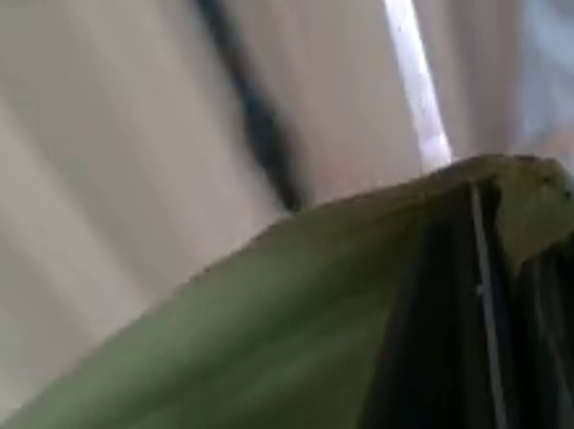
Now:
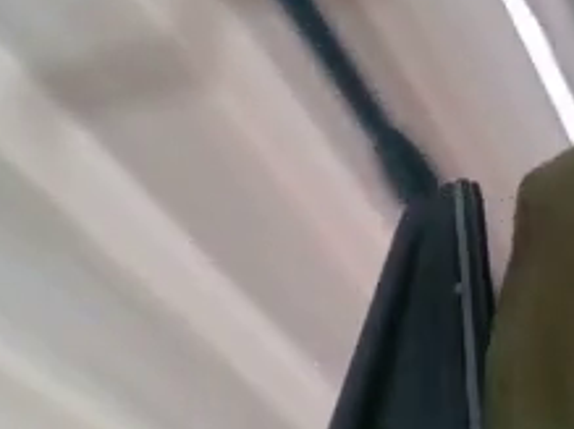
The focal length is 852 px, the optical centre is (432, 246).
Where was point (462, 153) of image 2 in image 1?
[316, 103]
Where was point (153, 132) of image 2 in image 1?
[3, 21]
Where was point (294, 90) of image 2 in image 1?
[161, 11]
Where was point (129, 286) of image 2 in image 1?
out of view
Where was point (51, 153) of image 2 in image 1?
out of view
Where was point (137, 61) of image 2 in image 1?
out of view
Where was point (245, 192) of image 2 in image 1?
[90, 99]
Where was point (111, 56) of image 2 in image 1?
out of view
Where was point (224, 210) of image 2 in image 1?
[65, 112]
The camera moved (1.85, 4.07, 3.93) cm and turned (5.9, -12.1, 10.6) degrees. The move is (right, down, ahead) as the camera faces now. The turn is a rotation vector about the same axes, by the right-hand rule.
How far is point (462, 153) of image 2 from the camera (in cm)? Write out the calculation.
Same point in image 1: (316, 103)
Lens distortion: small
With the camera's turn undone = (316, 103) rotated by (-5.9, 12.1, -10.6) degrees = (480, 199)
Parallax in y = 199 − 153 = 46 px
Pixels from centre = 199 − 246 = -47 px
Depth = (focal length × move down − pixels from centre × move ahead) / parallax = (852 × 4.07 − (-47) × 3.93) / 46 = (3467.64 − (-184.71)) / 46 = 3652.35 / 46 = 79.4 cm
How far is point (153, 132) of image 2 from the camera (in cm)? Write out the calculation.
Same point in image 1: (3, 21)
Lens distortion: small
With the camera's turn undone = (3, 21) rotated by (-5.9, 12.1, -10.6) degrees = (192, 185)
Parallax in y = 185 − 132 = 53 px
Pixels from centre = 185 − 246 = -61 px
Depth = (focal length × move down − pixels from centre × move ahead) / parallax = (852 × 4.07 − (-61) × 3.93) / 53 = (3467.64 − (-239.73)) / 53 = 3707.37 / 53 = 70.0 cm
